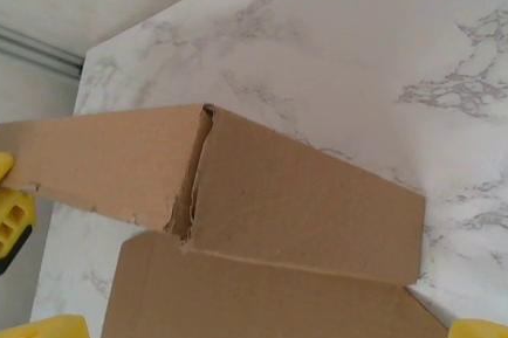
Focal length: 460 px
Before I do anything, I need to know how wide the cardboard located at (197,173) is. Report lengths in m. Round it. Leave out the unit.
0.05

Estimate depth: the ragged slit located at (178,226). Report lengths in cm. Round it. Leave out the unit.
15

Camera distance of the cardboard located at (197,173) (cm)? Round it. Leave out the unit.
15

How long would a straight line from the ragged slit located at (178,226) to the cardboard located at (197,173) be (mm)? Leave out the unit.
18

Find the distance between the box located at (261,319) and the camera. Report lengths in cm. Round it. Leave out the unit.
33

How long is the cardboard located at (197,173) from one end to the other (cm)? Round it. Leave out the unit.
24

